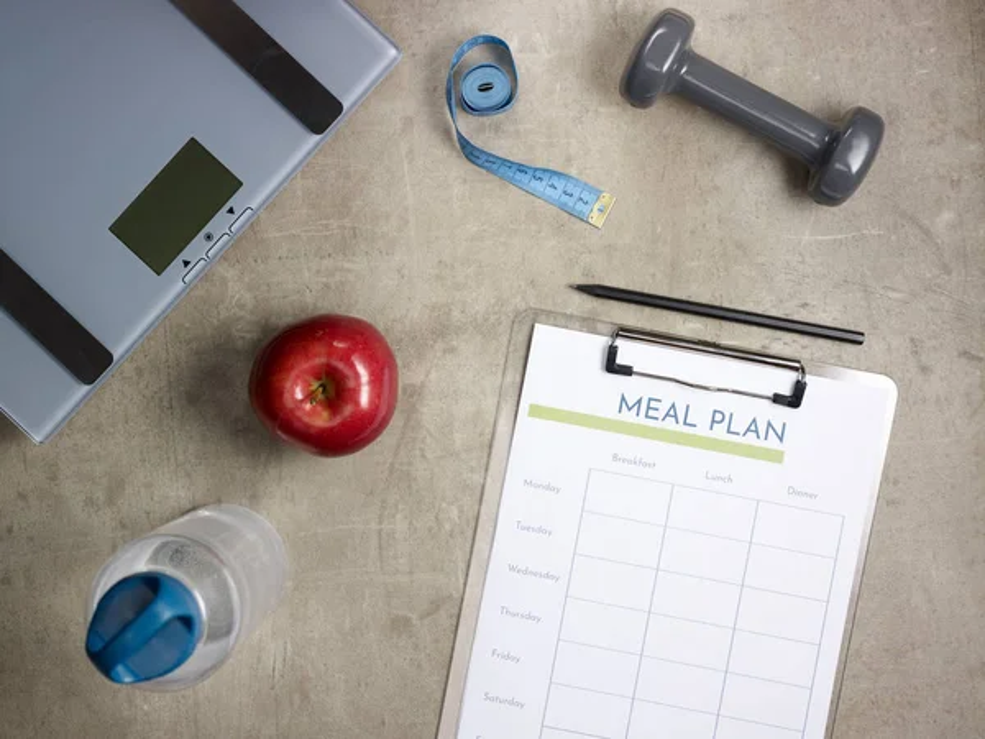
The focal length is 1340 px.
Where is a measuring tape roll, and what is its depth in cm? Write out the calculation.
Position in the image: (499, 100)
Edge pixels: (452, 58), (596, 227)
Size in pixels = sqrt((596 - 452)^2 + (227 - 58)^2) = 222 px
Physical size ≈ 13.2 cm
Distance from the camera = focal length * physical size / size in pixels = 1340 * 13.2 / 222 = 79.7 cm
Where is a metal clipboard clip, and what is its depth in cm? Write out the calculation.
Position in the image: (714, 352)
Edge pixels: (609, 345), (806, 383)
Size in pixels = sqrt((806 - 609)^2 + (383 - 345)^2) = 201 px
Physical size ≈ 11.9 cm
Distance from the camera = focal length * physical size / size in pixels = 1340 * 11.9 / 201 = 79.3 cm
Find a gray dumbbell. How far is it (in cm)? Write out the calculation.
Position in the image: (754, 109)
Edge pixels: (636, 50), (865, 168)
Size in pixels = sqrt((865 - 636)^2 + (168 - 50)^2) = 258 px
Physical size ≈ 14.8 cm
Distance from the camera = focal length * physical size / size in pixels = 1340 * 14.8 / 258 = 76.9 cm
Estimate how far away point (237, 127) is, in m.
0.745
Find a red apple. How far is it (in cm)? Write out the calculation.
Position in the image: (325, 385)
Edge pixels: (250, 391), (396, 378)
Size in pixels = sqrt((396 - 250)^2 + (391 - 378)^2) = 147 px
Physical size ≈ 8.2 cm
Distance from the camera = focal length * physical size / size in pixels = 1340 * 8.2 / 147 = 74.7 cm
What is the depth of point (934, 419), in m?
0.803
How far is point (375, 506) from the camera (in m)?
0.818
